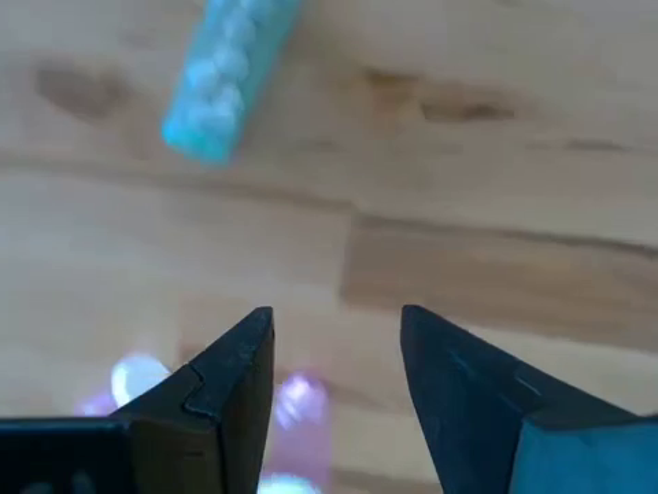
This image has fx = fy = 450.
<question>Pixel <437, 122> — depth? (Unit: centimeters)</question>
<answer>approx. 15 cm</answer>
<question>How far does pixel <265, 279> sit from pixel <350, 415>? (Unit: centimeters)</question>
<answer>approx. 8 cm</answer>
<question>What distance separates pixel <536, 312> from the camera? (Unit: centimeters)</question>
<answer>approx. 18 cm</answer>
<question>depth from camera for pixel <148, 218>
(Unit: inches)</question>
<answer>approx. 7 in</answer>
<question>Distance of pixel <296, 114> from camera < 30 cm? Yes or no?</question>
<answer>yes</answer>
